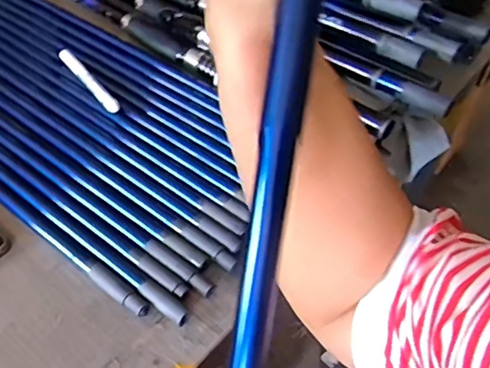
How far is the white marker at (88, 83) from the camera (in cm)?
57.1
